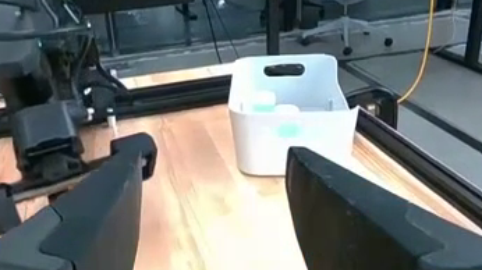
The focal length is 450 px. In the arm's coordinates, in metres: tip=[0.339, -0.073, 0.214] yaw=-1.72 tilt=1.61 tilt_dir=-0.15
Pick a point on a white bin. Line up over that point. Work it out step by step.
White bin: pixel (275, 128)
Spot straight below the gripper: below the picture
Gap right in the picture ≈ 0.082 m
Gap up in the picture ≈ 0.344 m
Picture right, in the arm's axes = (cos(yaw), sin(yaw)) = (cos(-1.72), sin(-1.72)) = (-0.149, -0.989)
Picture up, in the arm's axes = (-sin(yaw), cos(yaw)) = (0.989, -0.149)
Move = gap right × picture right + gap up × picture up = 0.082 × (-0.149, -0.989) + 0.344 × (0.989, -0.149) = (0.328, -0.132) m
Target = tip + move = (0.339, -0.073) + (0.328, -0.132) = (0.667, -0.205) m
Distance to move = √(0.328² + (-0.132)²) = 0.354 m
Already lined up (within 0.02 m)? 0.354 ≥ 0.02, so no
